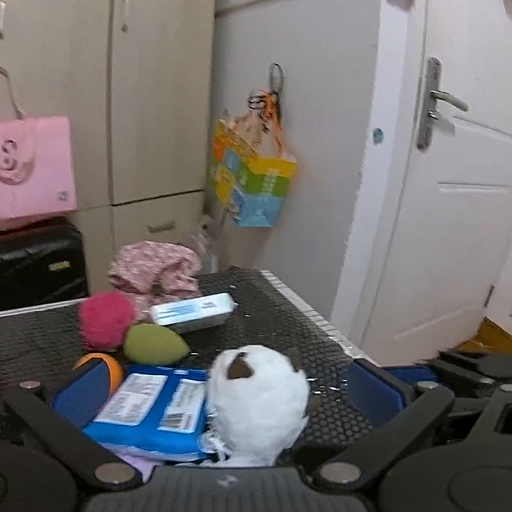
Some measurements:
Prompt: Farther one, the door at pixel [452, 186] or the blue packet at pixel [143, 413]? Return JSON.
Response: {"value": "door"}

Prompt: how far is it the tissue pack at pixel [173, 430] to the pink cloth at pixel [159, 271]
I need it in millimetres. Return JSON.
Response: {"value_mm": 192}

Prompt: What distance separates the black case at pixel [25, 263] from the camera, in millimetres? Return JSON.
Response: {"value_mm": 848}

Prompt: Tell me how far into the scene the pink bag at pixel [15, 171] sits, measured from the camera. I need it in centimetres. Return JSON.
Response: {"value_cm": 83.4}

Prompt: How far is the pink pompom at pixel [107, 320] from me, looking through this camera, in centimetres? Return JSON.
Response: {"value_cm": 35.8}

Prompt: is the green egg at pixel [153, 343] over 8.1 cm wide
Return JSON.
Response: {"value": false}

